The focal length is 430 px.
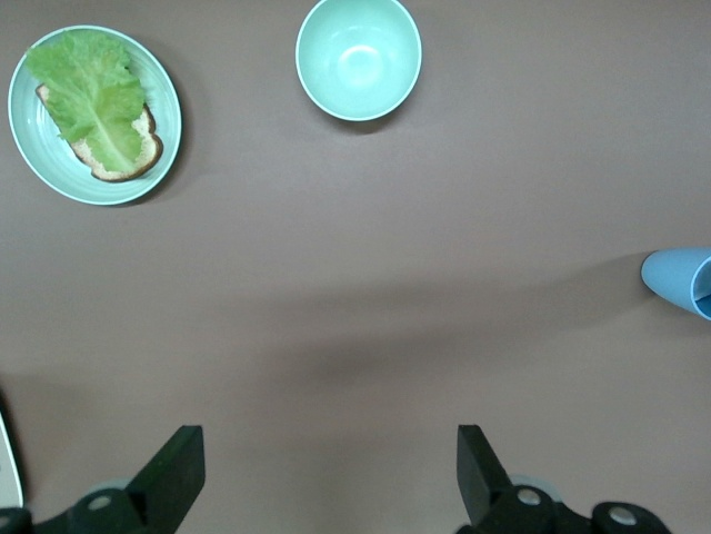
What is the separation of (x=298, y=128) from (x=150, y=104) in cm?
17.8

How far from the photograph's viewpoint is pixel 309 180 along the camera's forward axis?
53.5 centimetres

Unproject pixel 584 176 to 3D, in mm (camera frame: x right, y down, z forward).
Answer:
(282, -119, 533)

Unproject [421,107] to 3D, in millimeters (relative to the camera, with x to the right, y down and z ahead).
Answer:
(76, -199, 520)

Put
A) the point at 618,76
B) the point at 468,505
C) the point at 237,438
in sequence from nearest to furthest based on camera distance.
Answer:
the point at 468,505, the point at 618,76, the point at 237,438

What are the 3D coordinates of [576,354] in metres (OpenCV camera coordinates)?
(0.291, 0.110, 0.574)

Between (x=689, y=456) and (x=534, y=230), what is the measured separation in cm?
39.7

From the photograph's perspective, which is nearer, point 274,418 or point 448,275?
point 448,275

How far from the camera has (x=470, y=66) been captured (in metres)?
0.511

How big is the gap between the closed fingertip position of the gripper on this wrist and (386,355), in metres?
0.416

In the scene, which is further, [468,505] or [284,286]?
[284,286]

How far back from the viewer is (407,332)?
56.9cm

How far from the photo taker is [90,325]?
56.8 cm

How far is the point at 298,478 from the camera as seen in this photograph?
1.992 ft

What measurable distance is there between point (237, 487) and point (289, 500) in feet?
0.251

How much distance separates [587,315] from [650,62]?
31.5cm

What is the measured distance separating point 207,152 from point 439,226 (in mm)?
303

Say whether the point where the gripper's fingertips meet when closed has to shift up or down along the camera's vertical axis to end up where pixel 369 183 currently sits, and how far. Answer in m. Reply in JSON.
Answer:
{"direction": "up", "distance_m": 0.172}

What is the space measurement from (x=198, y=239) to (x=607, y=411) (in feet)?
1.953

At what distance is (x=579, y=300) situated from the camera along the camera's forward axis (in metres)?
0.561

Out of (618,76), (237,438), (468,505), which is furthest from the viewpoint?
(237,438)

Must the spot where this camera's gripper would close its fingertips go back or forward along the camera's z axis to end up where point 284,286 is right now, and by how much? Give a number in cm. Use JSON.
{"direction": "forward", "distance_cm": 39.4}

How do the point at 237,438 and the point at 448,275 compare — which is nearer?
the point at 448,275

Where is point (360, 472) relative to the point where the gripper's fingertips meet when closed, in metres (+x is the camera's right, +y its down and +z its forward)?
(0.012, 0.220, 0.441)

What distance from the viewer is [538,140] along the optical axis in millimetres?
526

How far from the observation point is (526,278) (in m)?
0.556

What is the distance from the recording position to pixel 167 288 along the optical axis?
559 millimetres
